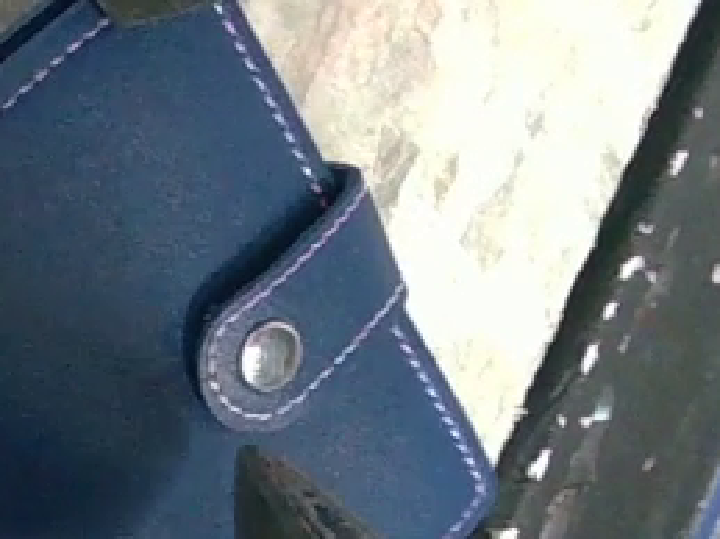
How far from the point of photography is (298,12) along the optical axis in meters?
0.18

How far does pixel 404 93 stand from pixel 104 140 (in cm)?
6.7

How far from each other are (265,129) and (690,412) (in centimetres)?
14.4

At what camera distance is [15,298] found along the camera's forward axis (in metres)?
0.14

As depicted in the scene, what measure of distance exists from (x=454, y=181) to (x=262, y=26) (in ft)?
0.16

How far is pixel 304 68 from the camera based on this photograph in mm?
185

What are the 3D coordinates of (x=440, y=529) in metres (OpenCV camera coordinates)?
(0.012, 0.041, 0.194)

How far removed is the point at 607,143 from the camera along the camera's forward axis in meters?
0.24

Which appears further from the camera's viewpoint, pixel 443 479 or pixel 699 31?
pixel 699 31

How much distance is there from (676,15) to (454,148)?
0.201 feet

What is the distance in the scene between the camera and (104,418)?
0.489 ft

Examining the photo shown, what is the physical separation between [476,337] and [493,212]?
0.073ft

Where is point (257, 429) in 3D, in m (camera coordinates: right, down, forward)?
(-0.014, 0.022, 0.165)

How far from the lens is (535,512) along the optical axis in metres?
0.24

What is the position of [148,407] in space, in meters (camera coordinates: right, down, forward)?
(-0.027, 0.018, 0.154)

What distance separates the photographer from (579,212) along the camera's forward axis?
9.32 inches

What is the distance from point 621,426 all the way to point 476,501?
66mm

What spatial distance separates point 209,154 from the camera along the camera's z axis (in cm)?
15.8

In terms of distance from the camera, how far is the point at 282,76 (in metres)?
0.18
